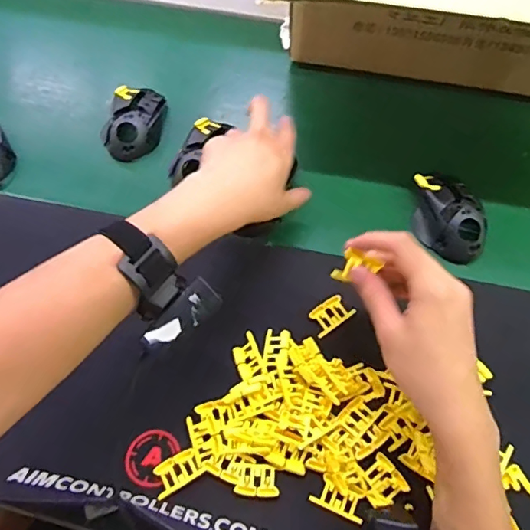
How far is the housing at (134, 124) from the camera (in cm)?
62.7
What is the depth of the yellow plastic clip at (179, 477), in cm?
41.3
